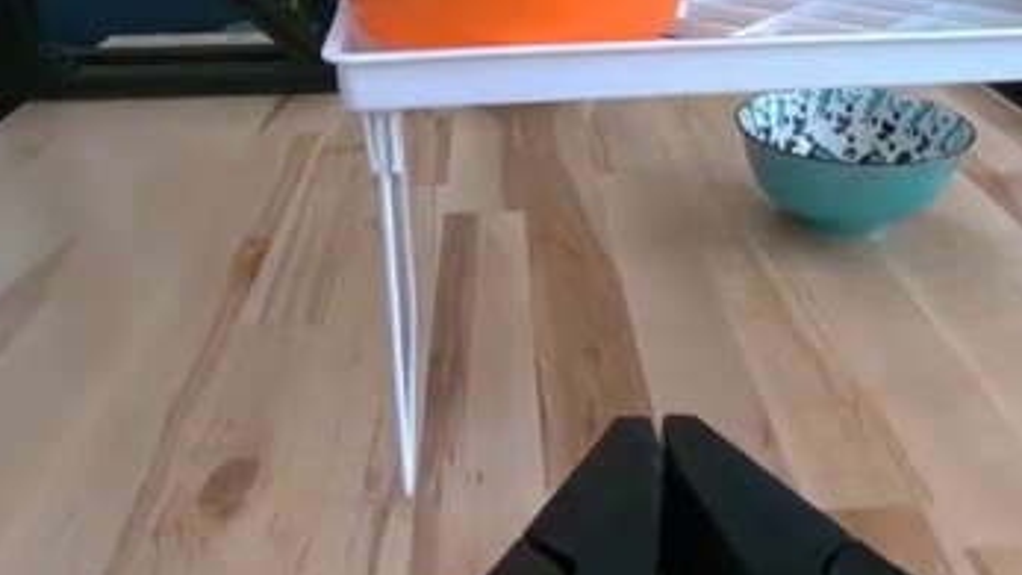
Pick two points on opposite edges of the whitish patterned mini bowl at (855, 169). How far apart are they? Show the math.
True size: about 9.9 cm
Edge pixels: (749, 162), (958, 162)
Size in the image = 958 - 749 = 209 px
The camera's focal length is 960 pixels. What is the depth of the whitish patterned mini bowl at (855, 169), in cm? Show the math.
Distance from the camera = focal length * true size / size in the image = 960 * 9.9 / 209 = 45.5 cm
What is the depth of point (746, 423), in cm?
36.5
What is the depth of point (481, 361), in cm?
40.2
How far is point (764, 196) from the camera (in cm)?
54.8
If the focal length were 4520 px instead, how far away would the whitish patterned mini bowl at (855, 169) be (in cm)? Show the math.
Distance from the camera = focal length * true size / size in the image = 4520 * 9.9 / 209 = 214.1 cm
